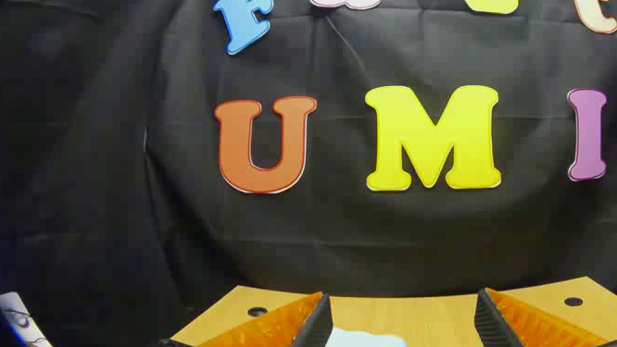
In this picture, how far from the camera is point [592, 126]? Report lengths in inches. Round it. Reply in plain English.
From where the picture was taken, point [592, 126] is about 20 in away.

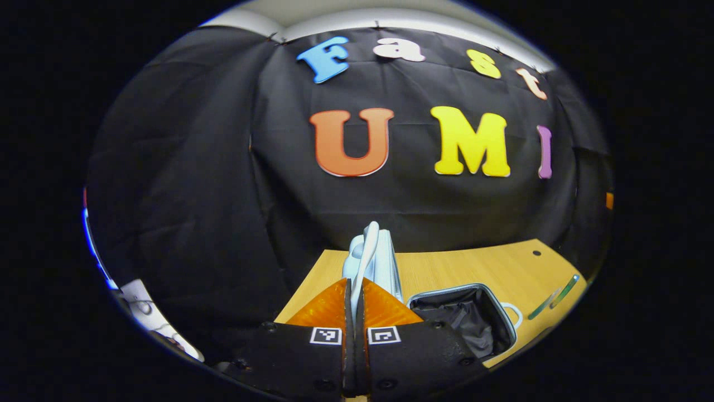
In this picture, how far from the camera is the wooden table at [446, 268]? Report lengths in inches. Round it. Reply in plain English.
From where the picture was taken, the wooden table at [446, 268] is about 20 in away.

